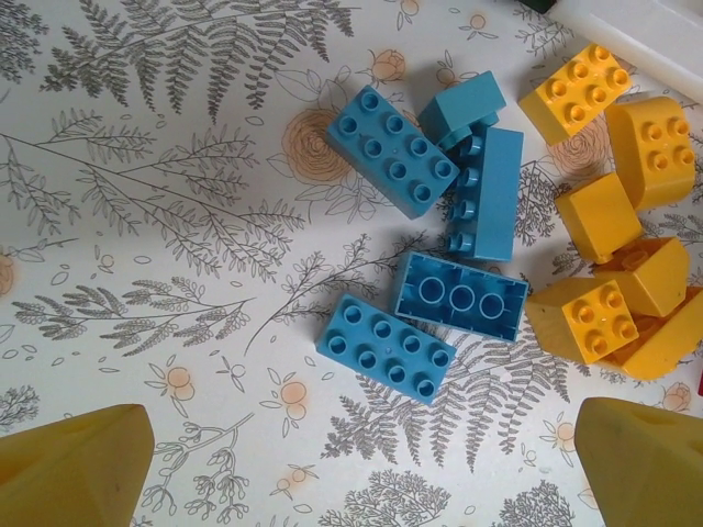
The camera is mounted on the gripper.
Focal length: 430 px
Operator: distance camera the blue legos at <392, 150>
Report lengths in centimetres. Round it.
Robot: ~21 cm.
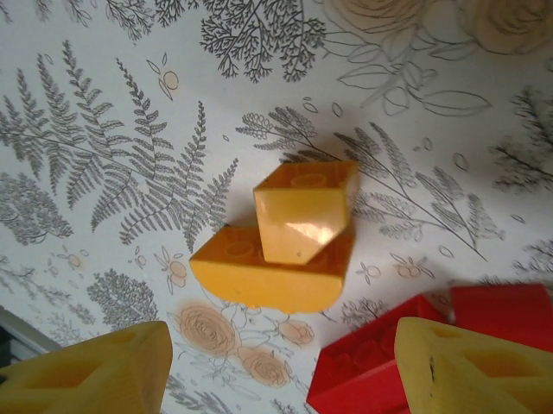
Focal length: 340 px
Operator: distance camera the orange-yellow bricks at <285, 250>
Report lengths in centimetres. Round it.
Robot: ~12 cm.
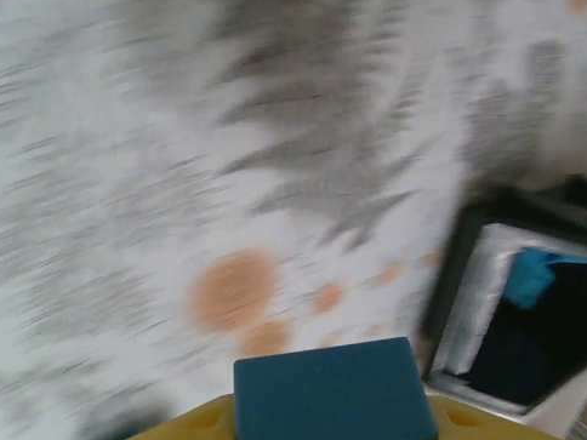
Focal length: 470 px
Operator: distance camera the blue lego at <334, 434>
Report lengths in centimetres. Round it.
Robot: ~7 cm.
